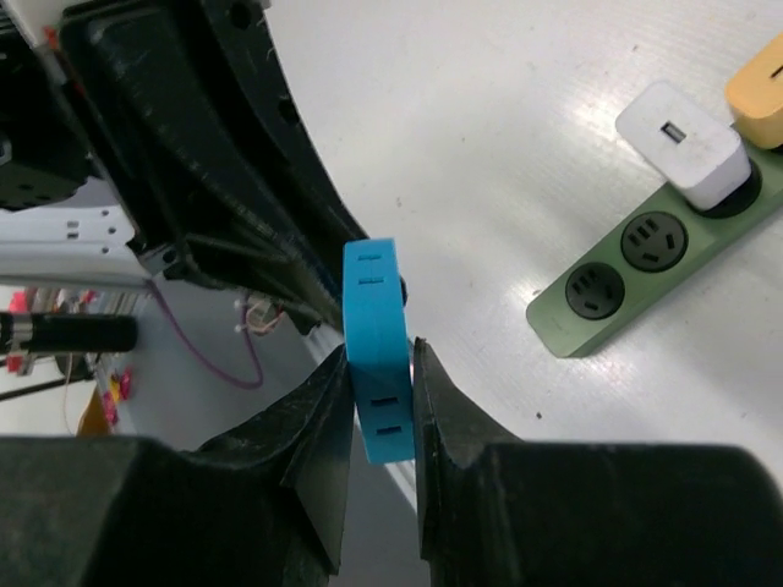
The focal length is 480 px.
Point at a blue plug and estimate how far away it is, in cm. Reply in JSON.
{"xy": [374, 300], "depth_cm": 13.7}
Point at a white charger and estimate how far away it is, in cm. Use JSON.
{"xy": [679, 153], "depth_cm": 22.5}
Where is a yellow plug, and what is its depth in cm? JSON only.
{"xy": [761, 77], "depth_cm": 21.7}
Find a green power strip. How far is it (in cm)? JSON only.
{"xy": [552, 318], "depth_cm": 32.1}
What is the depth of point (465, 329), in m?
0.397
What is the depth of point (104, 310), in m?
0.906
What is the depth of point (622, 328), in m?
0.315
